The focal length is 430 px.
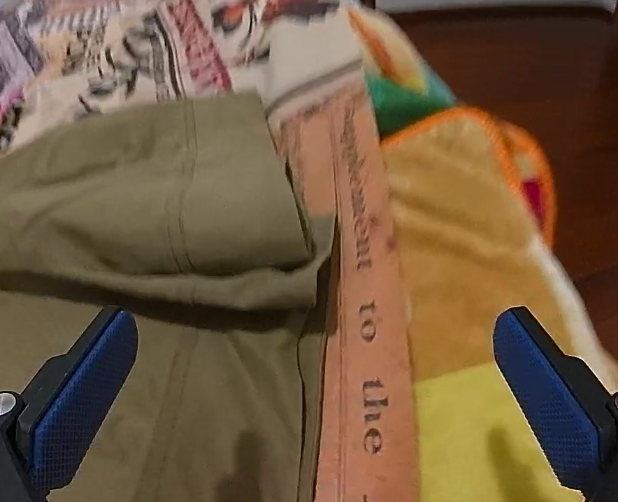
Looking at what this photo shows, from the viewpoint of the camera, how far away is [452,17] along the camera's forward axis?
4.970ft

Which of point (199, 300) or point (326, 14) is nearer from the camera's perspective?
point (199, 300)

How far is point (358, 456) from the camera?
180 mm

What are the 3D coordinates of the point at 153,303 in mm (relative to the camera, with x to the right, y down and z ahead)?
(-80, 28, 214)

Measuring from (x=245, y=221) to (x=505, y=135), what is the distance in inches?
8.16

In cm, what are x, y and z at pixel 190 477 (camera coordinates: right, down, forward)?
(-5.0, 9.8, 16.1)

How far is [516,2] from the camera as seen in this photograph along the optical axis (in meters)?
1.50

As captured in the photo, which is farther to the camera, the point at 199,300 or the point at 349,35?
the point at 349,35

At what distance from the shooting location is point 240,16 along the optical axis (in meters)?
0.43

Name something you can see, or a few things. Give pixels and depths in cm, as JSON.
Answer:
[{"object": "pants", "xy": [117, 248], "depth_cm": 20.7}, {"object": "wooden floor", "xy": [572, 66], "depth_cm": 128.3}]

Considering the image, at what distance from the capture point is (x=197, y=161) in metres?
0.29

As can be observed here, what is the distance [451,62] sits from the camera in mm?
1345

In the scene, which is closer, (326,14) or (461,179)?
(461,179)

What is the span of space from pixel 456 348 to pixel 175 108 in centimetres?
29.7

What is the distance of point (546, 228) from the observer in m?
0.29

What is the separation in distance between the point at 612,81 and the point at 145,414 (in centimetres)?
171.4

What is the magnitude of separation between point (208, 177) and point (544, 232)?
0.782 feet

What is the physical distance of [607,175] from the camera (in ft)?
3.12
